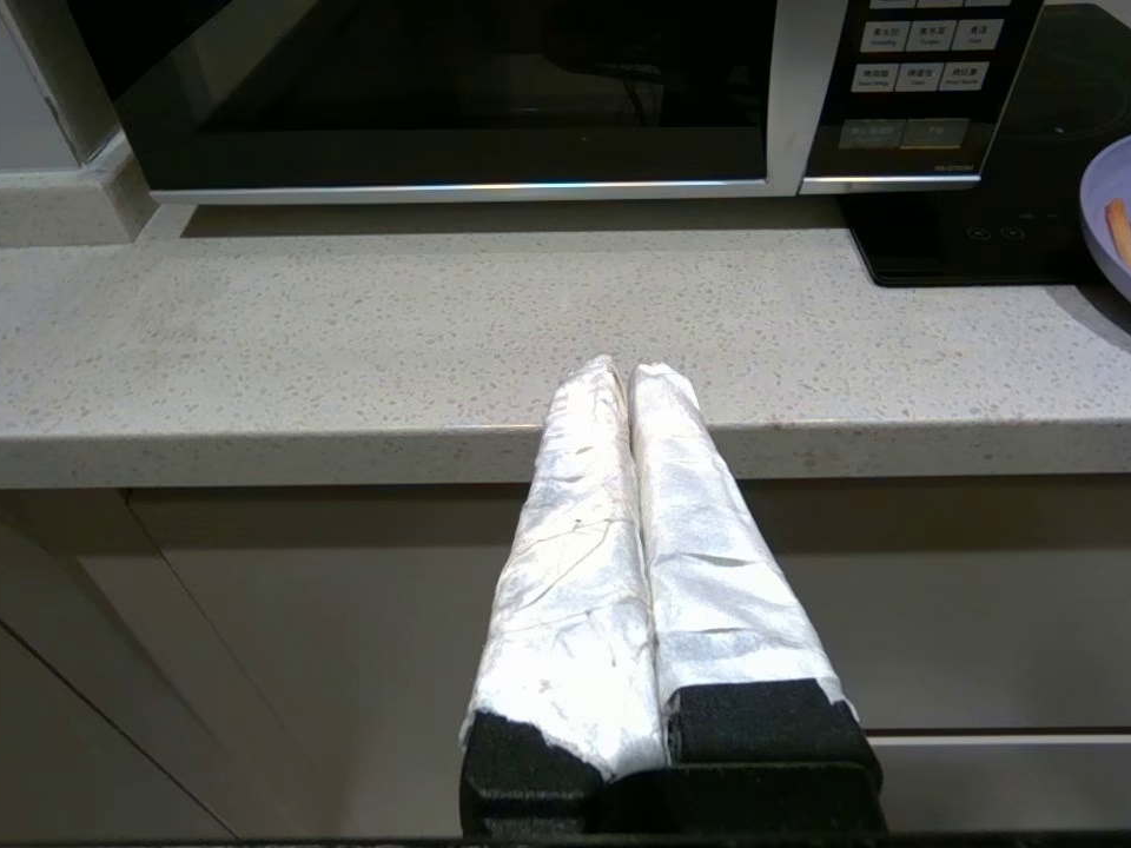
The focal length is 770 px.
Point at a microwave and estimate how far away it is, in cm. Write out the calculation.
Position in the image: (293, 101)
Edges: (113, 101), (1006, 101)
Span in pixels = 1006 - 113 = 893 px
True span ≈ 48.2 cm
Depth = focal length × true span / span in pixels = 770 × 48.2 / 893 = 41.6 cm
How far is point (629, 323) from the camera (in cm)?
41.2
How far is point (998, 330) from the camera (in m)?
0.392
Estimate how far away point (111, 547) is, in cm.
47.6
